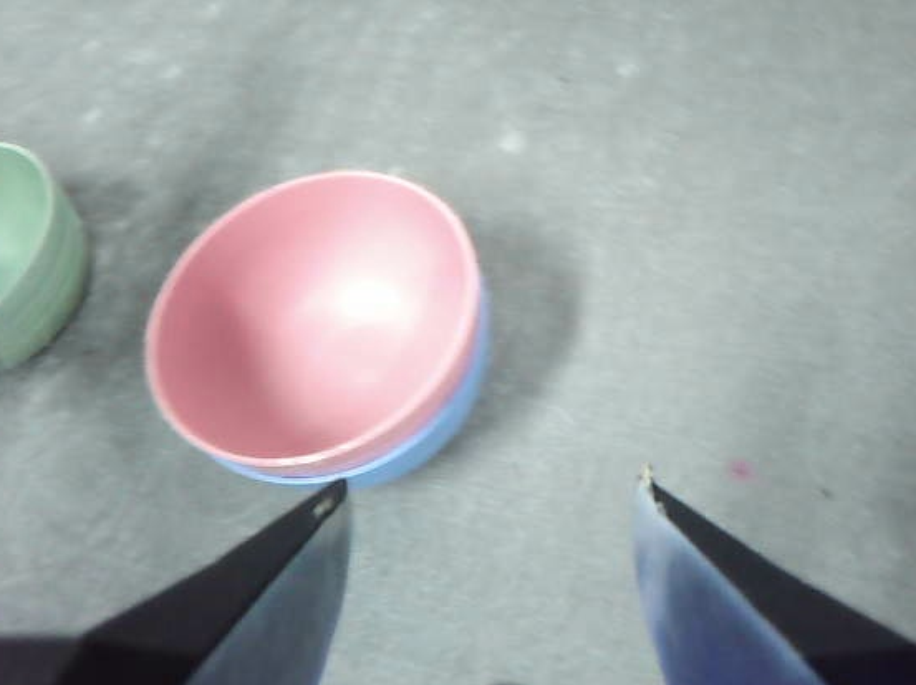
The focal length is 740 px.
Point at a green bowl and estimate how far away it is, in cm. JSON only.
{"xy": [43, 282], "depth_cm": 40.3}
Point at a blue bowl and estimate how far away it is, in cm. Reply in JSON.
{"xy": [426, 442], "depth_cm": 30.9}
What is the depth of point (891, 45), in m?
0.445
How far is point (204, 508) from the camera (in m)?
0.385
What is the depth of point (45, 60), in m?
0.591
